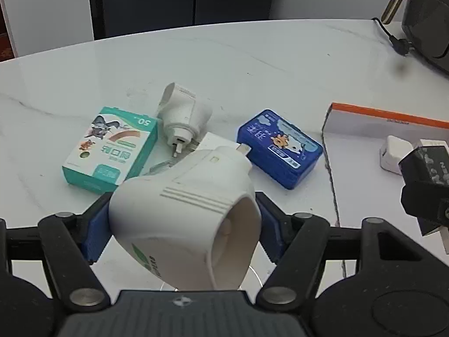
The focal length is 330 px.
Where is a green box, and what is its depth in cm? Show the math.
Location: (114, 149)
Edge pixels: (85, 133), (141, 169)
Size in pixels = sqrt((141 - 85)^2 + (169 - 133)^2) = 67 px
True size ≈ 7.3 cm
Distance from the camera = focal length * true size / size in pixels = 330 * 7.3 / 67 = 36.0 cm
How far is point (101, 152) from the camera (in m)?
0.329
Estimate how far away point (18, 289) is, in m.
0.057
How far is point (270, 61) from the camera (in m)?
0.523
